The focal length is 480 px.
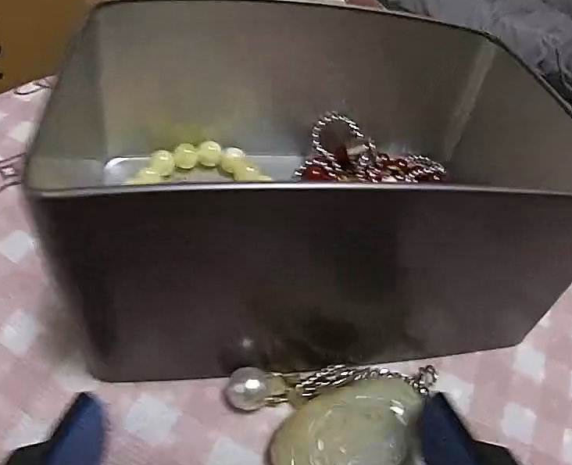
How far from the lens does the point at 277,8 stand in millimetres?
145

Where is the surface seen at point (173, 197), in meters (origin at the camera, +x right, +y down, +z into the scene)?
(-0.018, -0.006, 0.076)

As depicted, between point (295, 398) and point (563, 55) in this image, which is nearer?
point (295, 398)

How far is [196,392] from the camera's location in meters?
0.122

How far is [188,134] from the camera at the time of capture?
0.576 ft

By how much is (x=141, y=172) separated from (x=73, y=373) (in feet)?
0.256

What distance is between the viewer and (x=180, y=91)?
6.34 inches

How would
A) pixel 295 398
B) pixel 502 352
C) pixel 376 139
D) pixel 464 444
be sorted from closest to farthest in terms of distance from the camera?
pixel 464 444 < pixel 295 398 < pixel 502 352 < pixel 376 139

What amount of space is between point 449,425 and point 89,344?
8.4cm

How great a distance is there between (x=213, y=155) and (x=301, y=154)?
0.120ft

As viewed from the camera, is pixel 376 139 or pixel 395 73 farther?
pixel 376 139

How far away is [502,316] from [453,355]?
0.022m

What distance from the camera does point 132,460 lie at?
106 millimetres

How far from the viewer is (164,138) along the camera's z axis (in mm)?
174

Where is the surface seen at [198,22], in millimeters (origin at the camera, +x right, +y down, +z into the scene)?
(-27, -68, 143)

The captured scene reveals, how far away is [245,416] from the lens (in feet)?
0.390

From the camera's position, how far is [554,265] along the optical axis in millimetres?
113

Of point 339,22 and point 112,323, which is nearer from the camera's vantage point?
point 112,323

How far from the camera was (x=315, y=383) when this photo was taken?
0.409 ft

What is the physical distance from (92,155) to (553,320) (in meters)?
0.169

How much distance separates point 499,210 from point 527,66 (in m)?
0.085

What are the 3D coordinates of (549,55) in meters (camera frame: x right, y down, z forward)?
(0.627, -0.432, 0.973)

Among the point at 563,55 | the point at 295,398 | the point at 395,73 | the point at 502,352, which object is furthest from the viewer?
the point at 563,55
